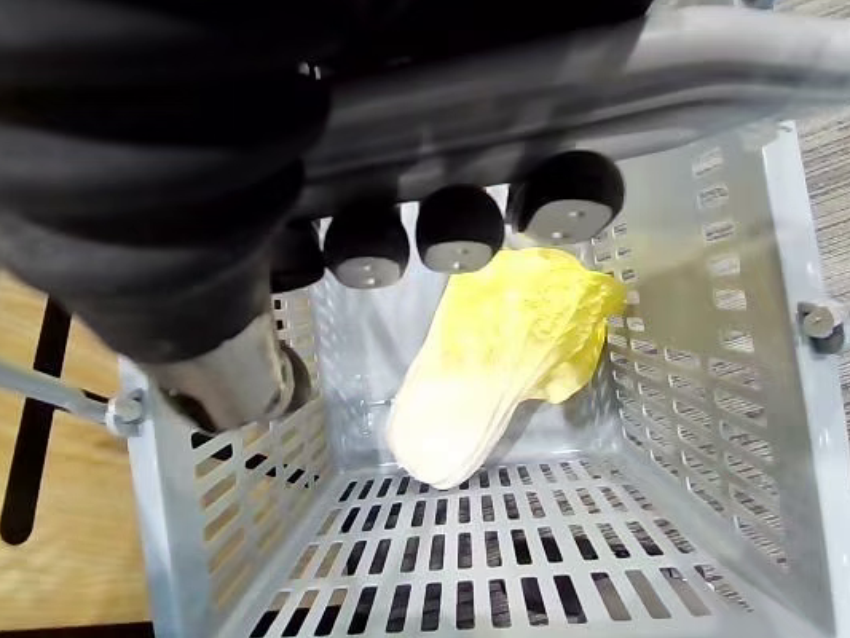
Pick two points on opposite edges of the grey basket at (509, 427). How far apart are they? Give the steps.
Real span ≈ 27.3 cm
Edges: (134, 481), (835, 381)
Span in pixels = √((835 − 134)² + (481 − 381)²) = 708 px
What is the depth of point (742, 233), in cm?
18.7
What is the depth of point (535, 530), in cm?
27.4
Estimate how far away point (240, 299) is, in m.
0.068
